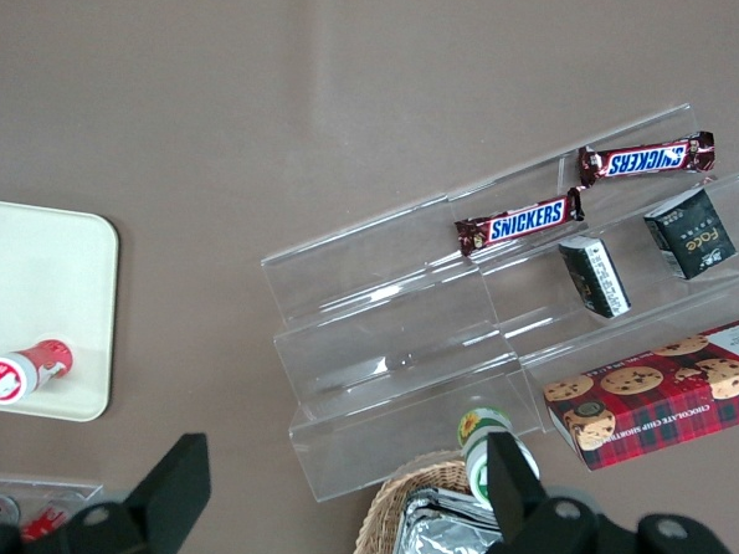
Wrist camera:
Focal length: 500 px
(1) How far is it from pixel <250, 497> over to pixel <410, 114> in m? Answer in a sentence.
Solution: The real-world distance between pixel <250, 497> and pixel <410, 114> is approximately 0.509 meters.
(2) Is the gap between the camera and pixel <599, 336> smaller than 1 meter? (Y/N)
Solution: Y
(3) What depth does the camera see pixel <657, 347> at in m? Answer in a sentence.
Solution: From the look of it, pixel <657, 347> is 0.492 meters from the camera.
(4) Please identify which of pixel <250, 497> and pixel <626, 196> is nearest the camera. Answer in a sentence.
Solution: Between pixel <250, 497> and pixel <626, 196>, the one that comes first in depth is pixel <626, 196>.
